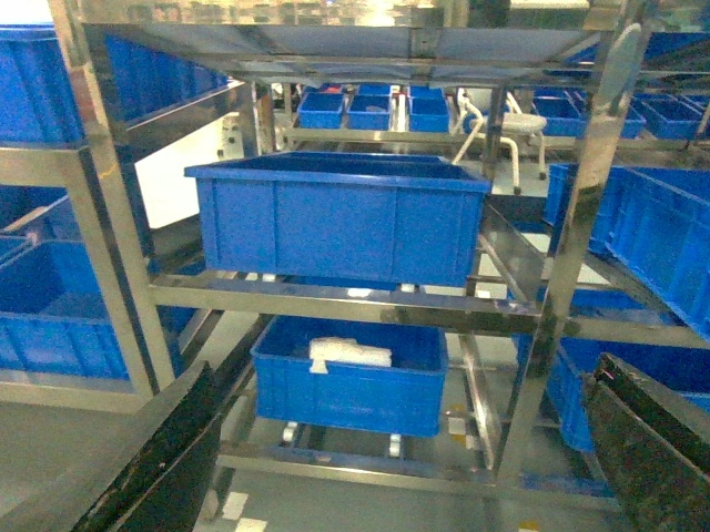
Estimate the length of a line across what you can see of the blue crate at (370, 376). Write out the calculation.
Real size ~ 40.0 cm
Edge pixels: (255, 365), (443, 384)
Apparent size = sqrt((443 - 255)**2 + (384 - 365)**2) = 189 px
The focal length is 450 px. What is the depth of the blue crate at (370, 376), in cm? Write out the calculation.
Distance from the camera = focal length * real size / apparent size = 450 * 40.0 / 189 = 95.2 cm
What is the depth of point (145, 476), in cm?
7.3
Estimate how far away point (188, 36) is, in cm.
61.2
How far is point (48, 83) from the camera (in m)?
0.647
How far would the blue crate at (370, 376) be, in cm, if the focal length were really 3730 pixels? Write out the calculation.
Distance from the camera = focal length * real size / apparent size = 3730 * 40.0 / 189 = 789.4 cm
